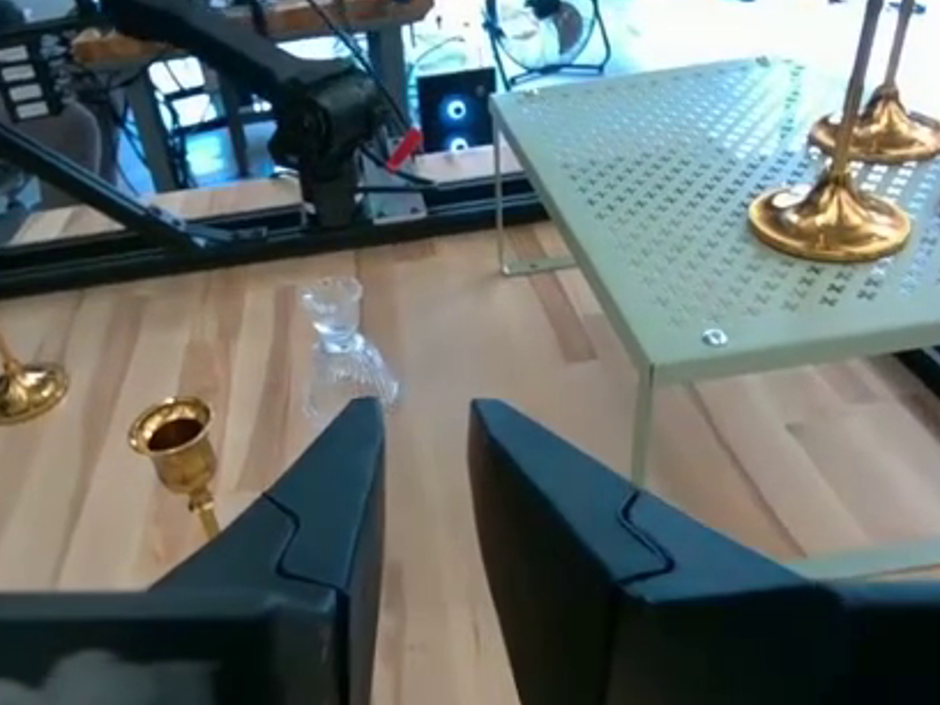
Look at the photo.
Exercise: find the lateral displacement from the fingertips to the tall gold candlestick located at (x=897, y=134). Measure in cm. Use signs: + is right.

+26.9

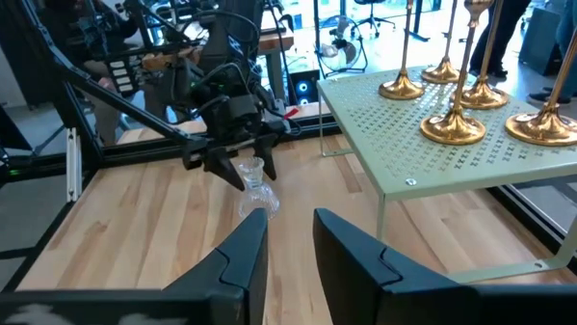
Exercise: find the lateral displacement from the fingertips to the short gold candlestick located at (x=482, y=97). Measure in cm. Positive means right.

+26.3

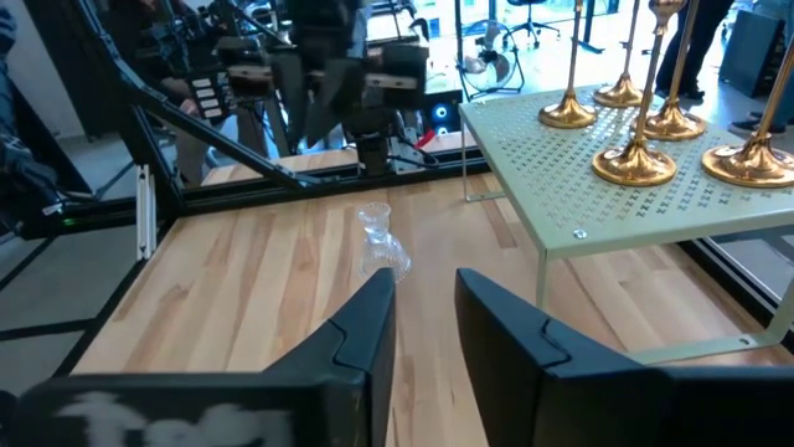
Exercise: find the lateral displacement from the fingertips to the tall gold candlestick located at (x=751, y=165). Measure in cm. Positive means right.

+27.4

